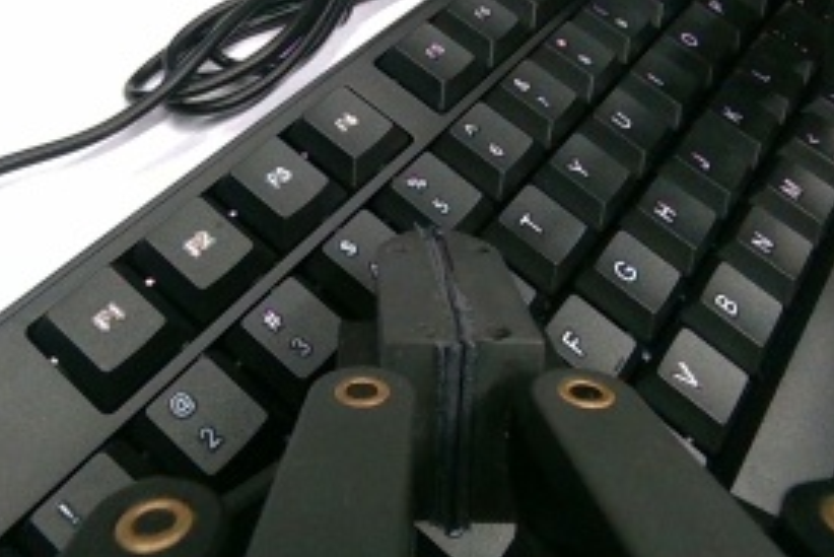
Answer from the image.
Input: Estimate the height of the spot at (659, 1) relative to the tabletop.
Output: roughly 0.8 in
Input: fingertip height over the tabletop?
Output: roughly 0.8 in
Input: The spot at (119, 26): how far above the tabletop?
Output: roughly 0.0 in
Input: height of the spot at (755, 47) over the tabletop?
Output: roughly 0.8 in
